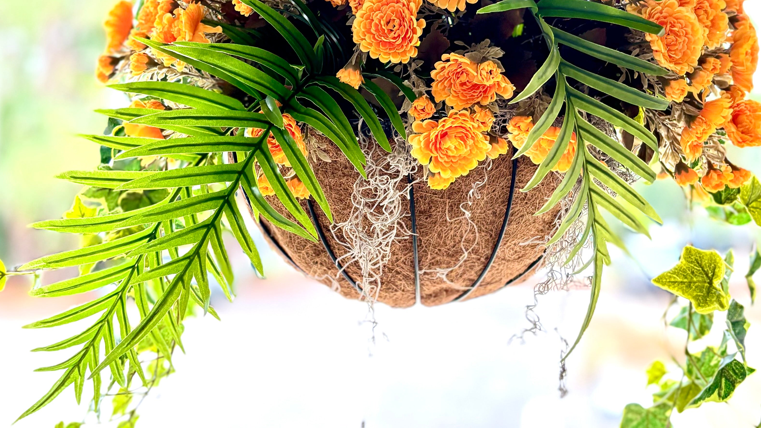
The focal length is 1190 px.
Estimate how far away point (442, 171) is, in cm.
92.1
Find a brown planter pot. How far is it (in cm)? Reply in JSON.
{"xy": [435, 234], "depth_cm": 100.2}
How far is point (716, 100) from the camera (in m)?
0.995
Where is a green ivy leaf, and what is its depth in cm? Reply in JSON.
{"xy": [697, 279], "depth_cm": 103.8}
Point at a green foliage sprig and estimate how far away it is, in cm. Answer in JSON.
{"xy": [693, 374], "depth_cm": 112.2}
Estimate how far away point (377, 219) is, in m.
0.994
